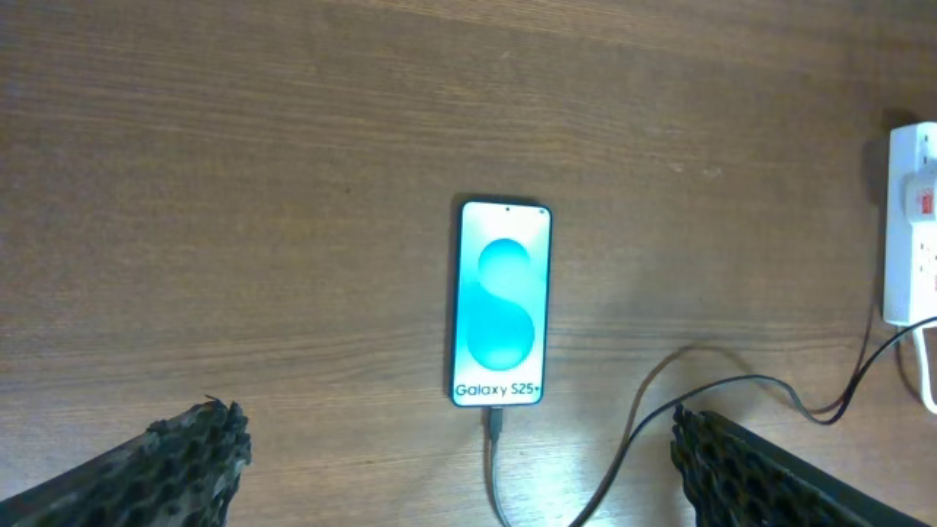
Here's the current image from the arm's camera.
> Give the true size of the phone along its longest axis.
0.157 m
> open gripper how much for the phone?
0.073 m
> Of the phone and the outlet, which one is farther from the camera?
The outlet
